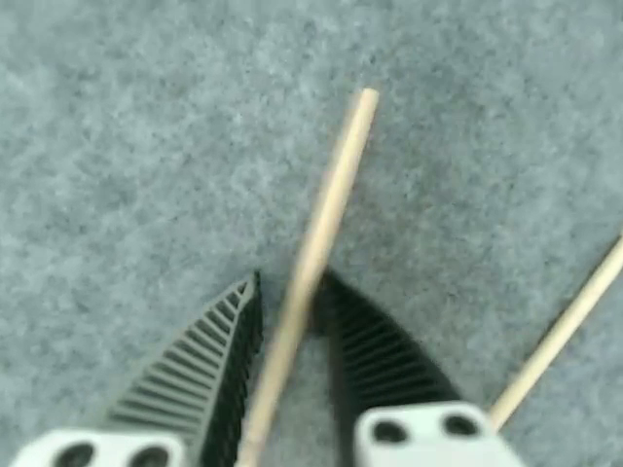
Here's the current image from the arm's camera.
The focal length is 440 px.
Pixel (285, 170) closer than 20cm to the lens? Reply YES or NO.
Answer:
YES
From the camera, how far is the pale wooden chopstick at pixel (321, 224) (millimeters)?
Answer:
about 120mm
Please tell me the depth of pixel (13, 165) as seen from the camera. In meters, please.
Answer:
about 0.098m
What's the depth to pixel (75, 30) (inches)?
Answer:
about 3.8in
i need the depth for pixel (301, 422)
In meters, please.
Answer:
about 0.129m
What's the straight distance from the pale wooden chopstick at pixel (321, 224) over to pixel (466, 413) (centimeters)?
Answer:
about 6.1cm
